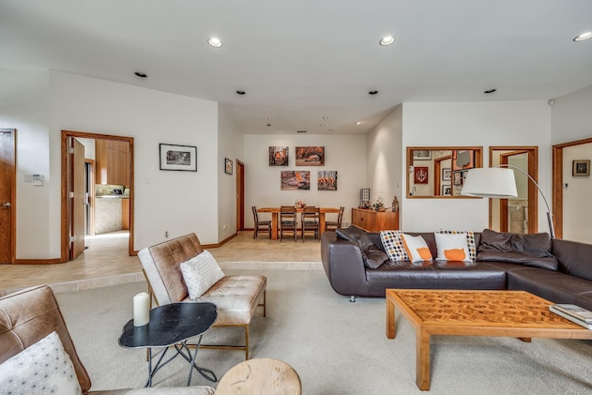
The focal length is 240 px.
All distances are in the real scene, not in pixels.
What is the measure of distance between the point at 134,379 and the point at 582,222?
6.65 meters

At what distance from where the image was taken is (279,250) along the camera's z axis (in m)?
4.61

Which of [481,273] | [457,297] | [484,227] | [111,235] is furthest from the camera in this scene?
[111,235]

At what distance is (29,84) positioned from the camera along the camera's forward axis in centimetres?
356

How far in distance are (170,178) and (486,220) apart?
6.11 metres

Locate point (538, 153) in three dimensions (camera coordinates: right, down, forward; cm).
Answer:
(462, -84, 458)

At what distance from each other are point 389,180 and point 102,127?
558 cm

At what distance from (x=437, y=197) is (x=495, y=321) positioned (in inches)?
142

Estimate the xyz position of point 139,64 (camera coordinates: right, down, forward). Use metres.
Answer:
(-2.21, -1.89, 3.39)

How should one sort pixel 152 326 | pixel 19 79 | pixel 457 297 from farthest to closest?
pixel 19 79, pixel 457 297, pixel 152 326

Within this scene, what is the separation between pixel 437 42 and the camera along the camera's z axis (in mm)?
2847

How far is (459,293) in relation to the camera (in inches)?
80.5

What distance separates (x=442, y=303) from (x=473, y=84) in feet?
12.6

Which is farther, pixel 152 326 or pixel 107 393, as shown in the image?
pixel 152 326

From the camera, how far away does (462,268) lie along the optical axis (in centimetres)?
263

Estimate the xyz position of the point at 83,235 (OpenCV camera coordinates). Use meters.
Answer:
(-3.91, 0.71, 4.39)

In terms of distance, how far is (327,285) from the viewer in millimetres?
3145

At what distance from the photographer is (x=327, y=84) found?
397 cm

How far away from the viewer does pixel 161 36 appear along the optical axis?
8.96ft

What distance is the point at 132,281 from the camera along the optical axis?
3.28 m

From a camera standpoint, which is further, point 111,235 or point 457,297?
point 111,235

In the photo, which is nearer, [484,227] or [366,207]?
[484,227]

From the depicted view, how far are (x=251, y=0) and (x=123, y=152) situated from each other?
19.8 feet
